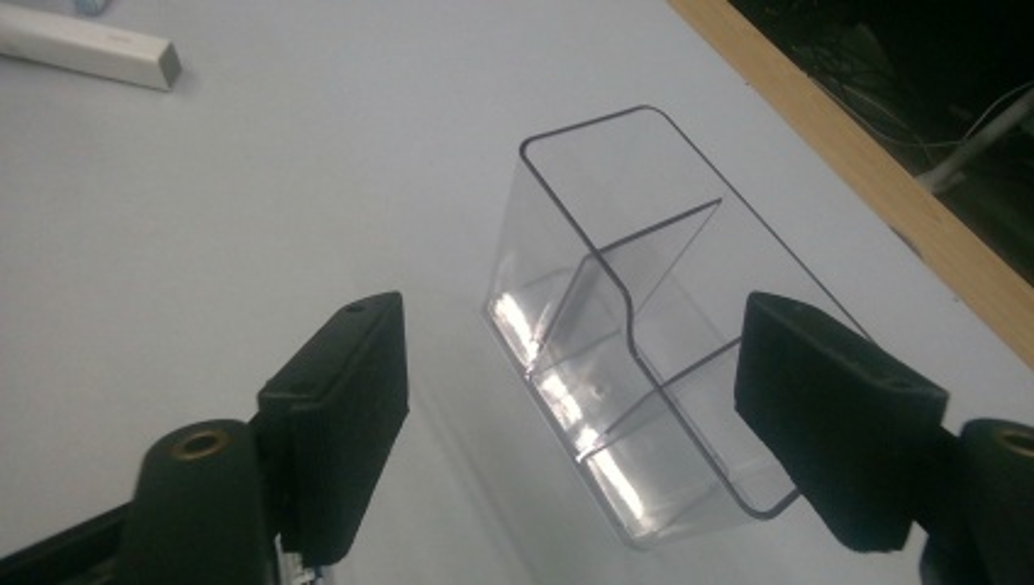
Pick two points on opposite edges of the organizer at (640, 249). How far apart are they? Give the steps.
Physical size ≈ 12.8 cm
Edges: (543, 135), (787, 503)
Size in the image = √((787 − 543)² + (503 − 135)²) = 442 px
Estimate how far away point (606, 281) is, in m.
0.151
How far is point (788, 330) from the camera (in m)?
0.086
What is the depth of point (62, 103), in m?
0.263
